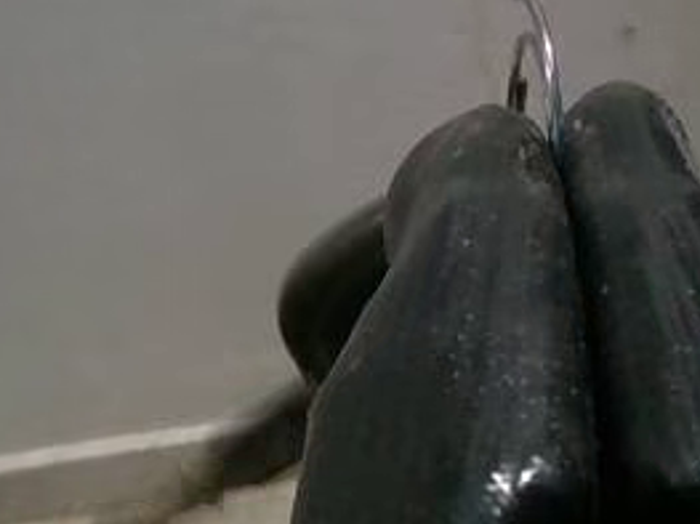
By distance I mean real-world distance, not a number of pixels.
The Euclidean distance from the point at (565, 299) to the point at (315, 35) measures 0.849 meters.
Along the camera's viewing axis, the point at (43, 123) is 0.930 meters out.
Between the point at (182, 43) and the point at (541, 227), the object deeper in the scene is the point at (182, 43).
The point at (315, 35) sits 0.893 meters from the camera.
The depth of the point at (565, 299) is 0.066 meters.
The camera sees the point at (517, 126) at a depth of 0.083 meters.
